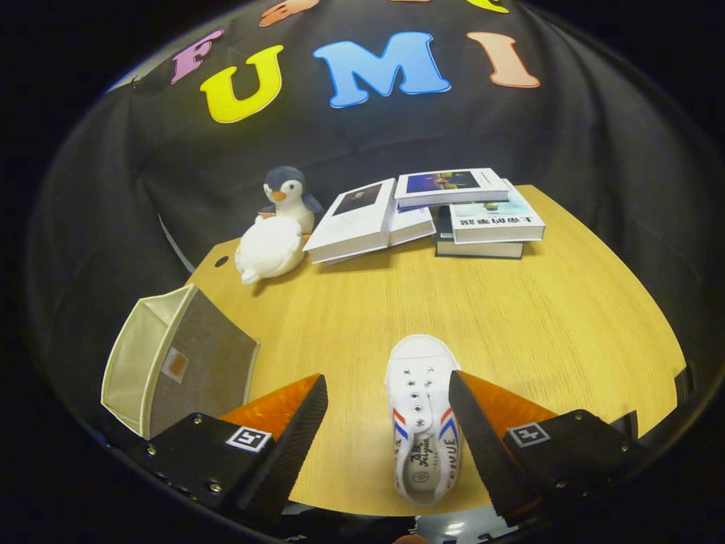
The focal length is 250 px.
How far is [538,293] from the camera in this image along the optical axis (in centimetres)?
31.3

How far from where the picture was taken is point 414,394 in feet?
0.70

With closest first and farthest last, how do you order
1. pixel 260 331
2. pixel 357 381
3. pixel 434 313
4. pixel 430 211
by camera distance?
pixel 357 381 < pixel 434 313 < pixel 260 331 < pixel 430 211

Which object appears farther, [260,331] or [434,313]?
[260,331]

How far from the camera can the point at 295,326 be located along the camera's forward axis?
408 mm

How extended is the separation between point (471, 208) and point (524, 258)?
15.1cm

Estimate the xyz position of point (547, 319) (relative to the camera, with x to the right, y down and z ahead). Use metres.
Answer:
(0.258, 0.076, 0.273)

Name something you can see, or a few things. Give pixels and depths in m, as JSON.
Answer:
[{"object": "white canvas sneaker", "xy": [421, 407], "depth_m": 0.199}]

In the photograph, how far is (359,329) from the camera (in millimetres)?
366

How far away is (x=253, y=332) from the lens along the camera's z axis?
427mm

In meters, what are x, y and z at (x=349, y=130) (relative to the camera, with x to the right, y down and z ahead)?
(-0.051, -0.479, 0.620)

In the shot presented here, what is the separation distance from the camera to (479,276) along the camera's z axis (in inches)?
14.96

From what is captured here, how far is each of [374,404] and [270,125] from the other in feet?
2.79

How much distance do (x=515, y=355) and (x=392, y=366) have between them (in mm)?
160

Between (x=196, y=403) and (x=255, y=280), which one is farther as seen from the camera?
(x=255, y=280)

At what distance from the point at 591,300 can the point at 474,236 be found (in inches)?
9.52

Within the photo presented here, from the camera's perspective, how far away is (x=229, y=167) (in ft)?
2.31

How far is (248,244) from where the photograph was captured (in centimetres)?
50.1
